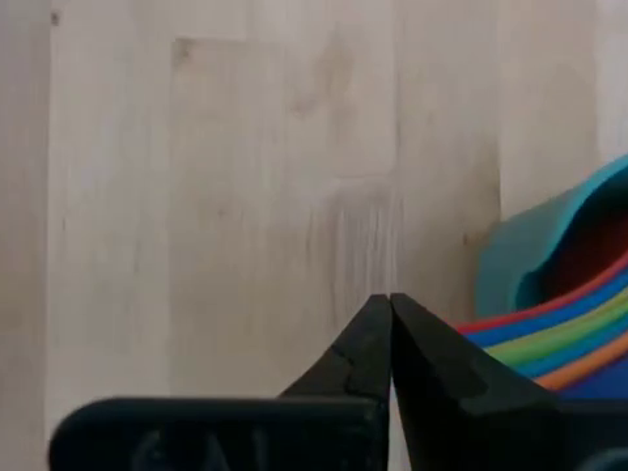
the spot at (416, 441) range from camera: 78 millimetres.
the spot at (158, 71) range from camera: 187 millimetres.
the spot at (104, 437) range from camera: 37 millimetres.
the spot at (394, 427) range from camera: 183 millimetres.
